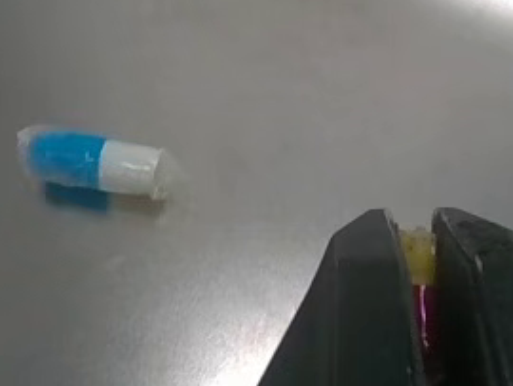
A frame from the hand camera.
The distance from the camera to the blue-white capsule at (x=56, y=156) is 10.6 centimeters.
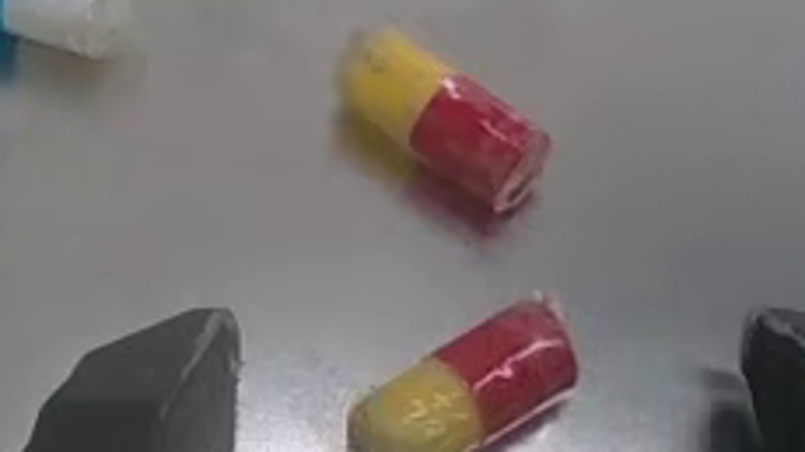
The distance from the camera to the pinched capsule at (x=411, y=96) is 11.5 centimeters.
